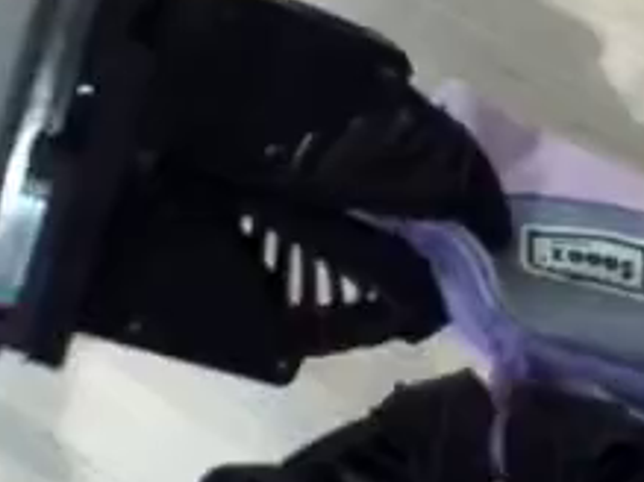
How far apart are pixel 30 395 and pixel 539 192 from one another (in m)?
0.290

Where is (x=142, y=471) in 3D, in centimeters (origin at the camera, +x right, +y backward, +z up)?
(-7.8, -48.7, -10.3)

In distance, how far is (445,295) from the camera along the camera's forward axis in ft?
0.885

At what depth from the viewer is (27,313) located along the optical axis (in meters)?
0.236

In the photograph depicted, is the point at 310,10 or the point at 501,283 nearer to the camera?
the point at 310,10

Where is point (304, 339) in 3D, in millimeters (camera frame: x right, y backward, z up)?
(-4, -264, -24)

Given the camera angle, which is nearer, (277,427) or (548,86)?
(548,86)

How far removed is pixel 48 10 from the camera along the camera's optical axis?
8.55 inches

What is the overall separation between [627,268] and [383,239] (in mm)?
69

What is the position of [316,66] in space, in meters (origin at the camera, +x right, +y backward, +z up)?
(-0.001, -0.235, 0.037)

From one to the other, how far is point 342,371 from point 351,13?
14.2cm

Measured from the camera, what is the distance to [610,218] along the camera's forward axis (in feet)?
0.963

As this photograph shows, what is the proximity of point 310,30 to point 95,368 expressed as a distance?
29.1cm

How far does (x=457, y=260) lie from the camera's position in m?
0.263

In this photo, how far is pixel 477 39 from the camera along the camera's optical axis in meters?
0.400

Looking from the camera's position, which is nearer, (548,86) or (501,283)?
(501,283)

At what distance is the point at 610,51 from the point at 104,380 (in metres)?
0.258

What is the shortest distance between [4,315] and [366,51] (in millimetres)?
94

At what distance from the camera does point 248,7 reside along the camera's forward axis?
0.228 m

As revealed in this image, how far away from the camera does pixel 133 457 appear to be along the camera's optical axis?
48.8cm

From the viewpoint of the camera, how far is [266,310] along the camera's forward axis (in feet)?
0.833

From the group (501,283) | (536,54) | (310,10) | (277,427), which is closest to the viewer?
(310,10)

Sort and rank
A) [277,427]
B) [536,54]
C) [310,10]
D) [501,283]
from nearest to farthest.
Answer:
[310,10]
[501,283]
[536,54]
[277,427]
